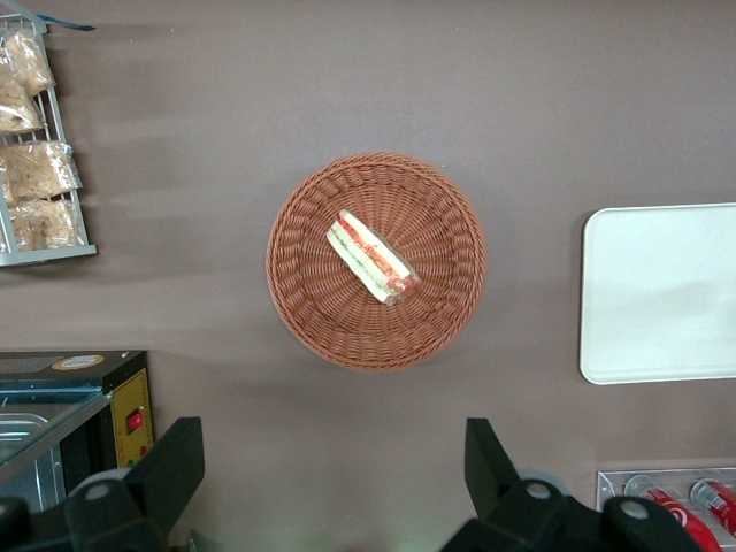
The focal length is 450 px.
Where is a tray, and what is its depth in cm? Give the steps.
Location: (658, 313)
Opposite edges: (657, 207), (657, 380)
Size in pixels = 380 - 207 = 173 px
Physical size: about 25.6 cm
Depth = focal length * physical size / size in pixels = 450 * 25.6 / 173 = 66.6 cm
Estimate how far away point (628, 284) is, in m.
0.64
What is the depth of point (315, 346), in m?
0.59
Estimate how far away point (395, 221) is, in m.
0.61
